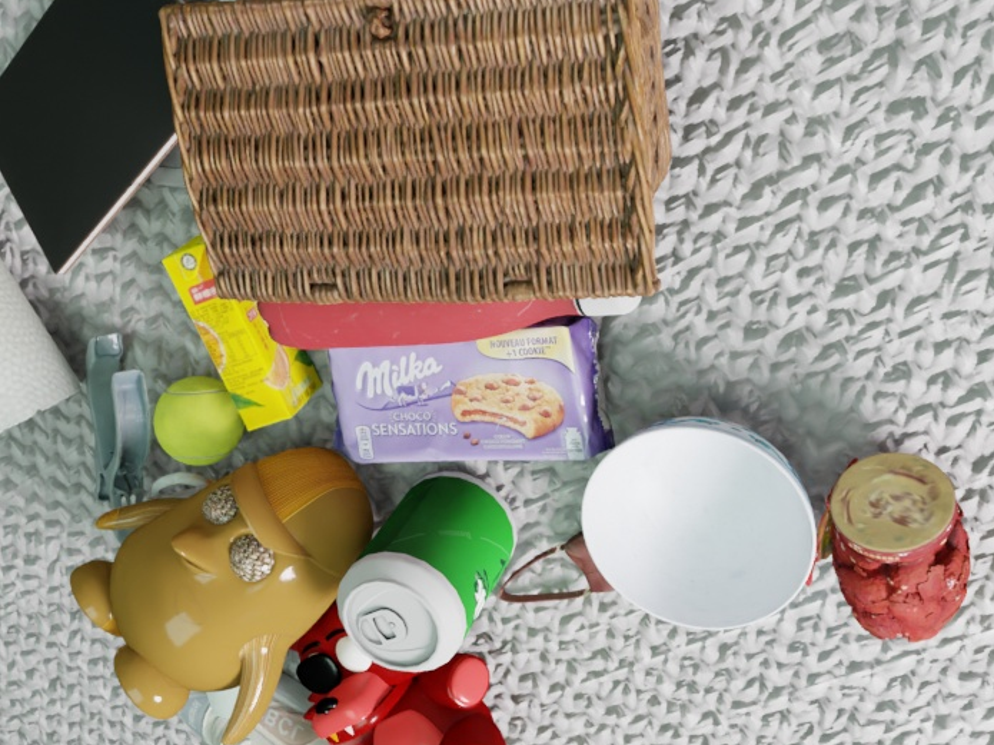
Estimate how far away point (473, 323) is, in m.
0.77
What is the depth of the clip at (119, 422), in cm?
97.4
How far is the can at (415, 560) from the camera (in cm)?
89.2
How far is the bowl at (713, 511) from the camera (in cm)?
83.5
